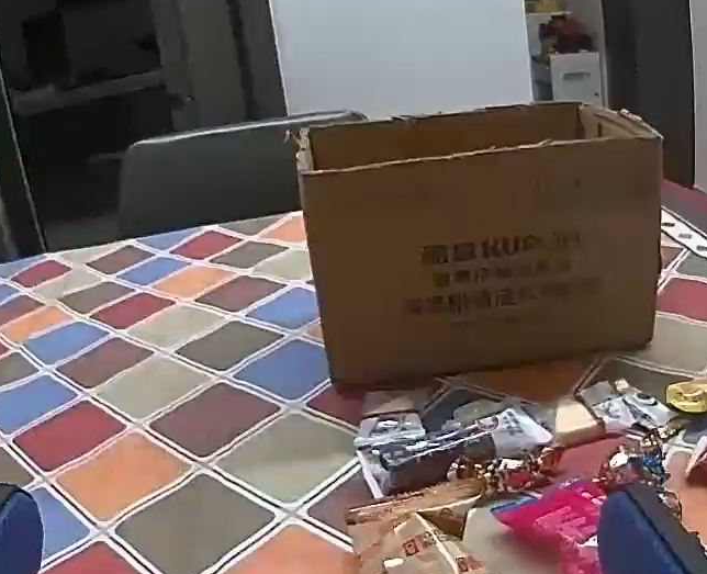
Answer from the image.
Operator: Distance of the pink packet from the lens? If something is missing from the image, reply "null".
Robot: 10.8in
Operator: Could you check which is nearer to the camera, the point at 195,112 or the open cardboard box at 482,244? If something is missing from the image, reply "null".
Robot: the open cardboard box at 482,244
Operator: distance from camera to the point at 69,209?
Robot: 140.1in
